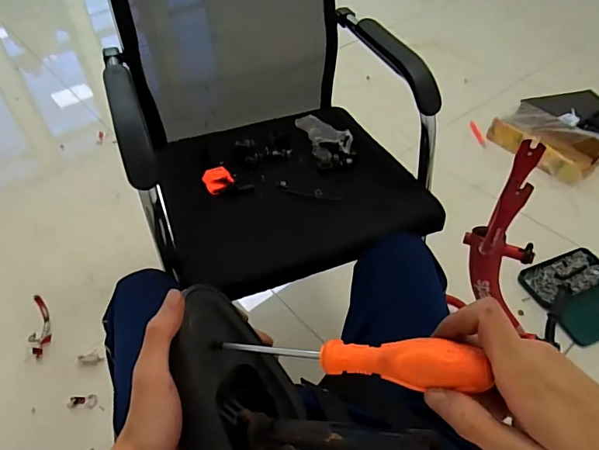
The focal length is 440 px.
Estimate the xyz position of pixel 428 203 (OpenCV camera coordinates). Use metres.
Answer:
(0.241, -0.040, 0.827)

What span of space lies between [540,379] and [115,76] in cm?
75.9

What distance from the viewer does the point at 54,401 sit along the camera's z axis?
1033mm

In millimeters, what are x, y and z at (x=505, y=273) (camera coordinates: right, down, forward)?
(567, 134, 1219)

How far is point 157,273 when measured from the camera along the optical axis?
2.381ft

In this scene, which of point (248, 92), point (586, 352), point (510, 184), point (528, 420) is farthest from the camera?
point (248, 92)

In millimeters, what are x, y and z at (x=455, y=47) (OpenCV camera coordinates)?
(710, -809, 2018)

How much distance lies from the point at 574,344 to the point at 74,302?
1.284 meters

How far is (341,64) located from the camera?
193.2cm

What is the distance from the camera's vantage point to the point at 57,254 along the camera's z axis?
128.6cm

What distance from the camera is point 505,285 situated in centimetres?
120.7

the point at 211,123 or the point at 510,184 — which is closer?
the point at 510,184

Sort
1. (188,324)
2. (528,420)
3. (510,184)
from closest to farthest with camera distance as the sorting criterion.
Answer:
(528,420) < (188,324) < (510,184)

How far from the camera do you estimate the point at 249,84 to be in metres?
1.481

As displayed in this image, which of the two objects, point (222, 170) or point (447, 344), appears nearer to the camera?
point (447, 344)

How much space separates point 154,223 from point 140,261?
0.654 metres

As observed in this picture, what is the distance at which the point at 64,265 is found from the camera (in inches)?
49.51

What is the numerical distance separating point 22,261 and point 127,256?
0.991 feet

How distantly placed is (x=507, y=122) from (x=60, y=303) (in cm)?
153.6

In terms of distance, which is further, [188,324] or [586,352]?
[586,352]

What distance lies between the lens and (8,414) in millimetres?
998

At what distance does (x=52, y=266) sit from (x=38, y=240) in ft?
0.494

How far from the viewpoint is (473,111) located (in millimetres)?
1877
